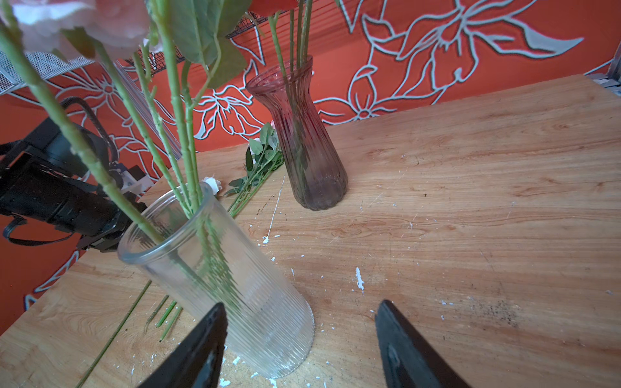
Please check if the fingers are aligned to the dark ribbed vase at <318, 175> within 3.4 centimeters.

no

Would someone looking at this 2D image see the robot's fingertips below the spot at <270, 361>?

no

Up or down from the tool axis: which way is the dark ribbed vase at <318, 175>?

down

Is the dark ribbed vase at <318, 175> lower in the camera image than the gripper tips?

no

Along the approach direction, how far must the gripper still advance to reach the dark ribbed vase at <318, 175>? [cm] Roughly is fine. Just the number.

26

